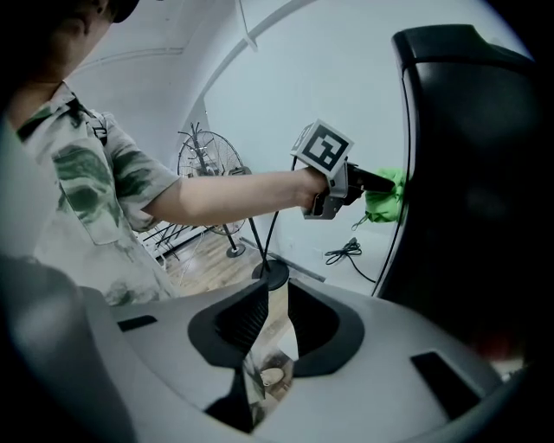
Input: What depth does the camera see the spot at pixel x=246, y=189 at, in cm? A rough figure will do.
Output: 22 cm
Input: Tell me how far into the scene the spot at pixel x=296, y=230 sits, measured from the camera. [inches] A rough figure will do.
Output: 42 in
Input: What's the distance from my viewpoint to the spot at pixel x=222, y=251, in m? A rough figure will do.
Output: 1.89 m
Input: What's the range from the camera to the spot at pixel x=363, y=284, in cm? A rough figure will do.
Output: 35 cm
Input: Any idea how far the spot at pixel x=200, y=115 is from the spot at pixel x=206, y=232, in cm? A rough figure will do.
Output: 209 cm
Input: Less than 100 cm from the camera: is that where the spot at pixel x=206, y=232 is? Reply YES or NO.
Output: NO
